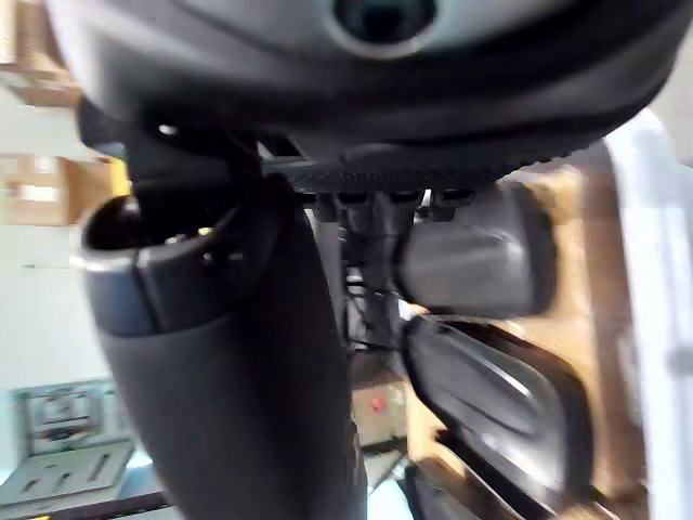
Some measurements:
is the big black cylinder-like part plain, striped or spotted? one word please plain
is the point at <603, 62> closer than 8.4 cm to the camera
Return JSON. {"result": true}
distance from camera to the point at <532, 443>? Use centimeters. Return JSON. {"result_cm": 27}
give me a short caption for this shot black plastic parts up close
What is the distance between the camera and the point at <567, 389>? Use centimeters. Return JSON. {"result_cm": 26}
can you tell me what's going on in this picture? it's a blurry, sideways close-up of black plastic parts, with cardboard boxes and a pale wall in the background.
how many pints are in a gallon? eight pints
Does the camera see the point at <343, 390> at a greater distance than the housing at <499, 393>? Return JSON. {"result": false}
